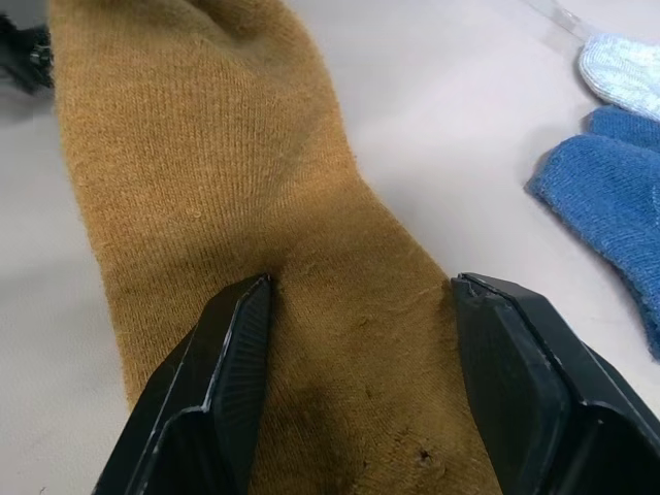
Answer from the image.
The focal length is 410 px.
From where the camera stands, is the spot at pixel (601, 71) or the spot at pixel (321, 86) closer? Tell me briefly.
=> The nearer one is the spot at pixel (321, 86).
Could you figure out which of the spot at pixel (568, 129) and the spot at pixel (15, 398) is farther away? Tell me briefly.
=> It would be the spot at pixel (568, 129).
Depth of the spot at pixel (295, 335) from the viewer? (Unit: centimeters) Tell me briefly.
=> Around 9.4 cm.
